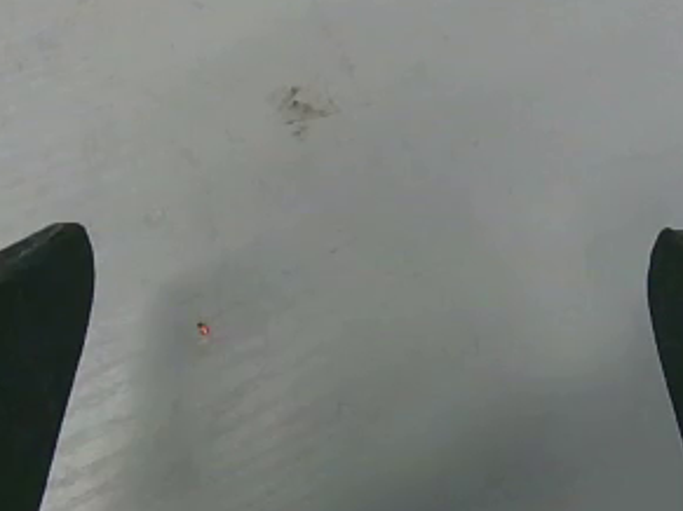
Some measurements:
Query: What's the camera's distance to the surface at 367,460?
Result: 7.3 in
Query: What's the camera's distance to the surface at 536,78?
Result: 7.9 in
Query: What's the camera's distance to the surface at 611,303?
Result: 7.5 in
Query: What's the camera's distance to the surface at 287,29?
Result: 8.0 in
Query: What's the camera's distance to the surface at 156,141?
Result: 7.8 in
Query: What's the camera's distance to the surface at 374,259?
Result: 7.6 in
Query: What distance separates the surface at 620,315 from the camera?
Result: 7.5 in
